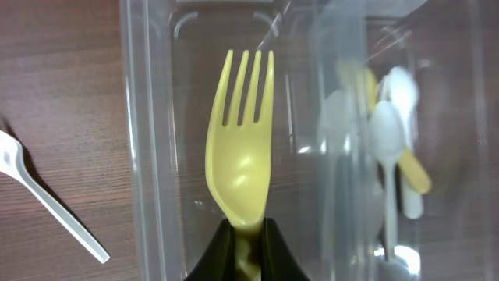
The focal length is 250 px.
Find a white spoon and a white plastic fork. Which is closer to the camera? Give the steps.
White spoon: pixel (385, 124), depth ≈ 26.0 cm
White plastic fork: pixel (12, 168), depth ≈ 21.8 cm
Comparison: 21.8 < 26.0
Closer: white plastic fork
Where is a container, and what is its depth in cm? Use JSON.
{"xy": [331, 37], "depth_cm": 26.0}
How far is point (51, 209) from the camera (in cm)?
22.3
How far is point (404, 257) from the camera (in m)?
0.271
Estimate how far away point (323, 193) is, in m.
0.257
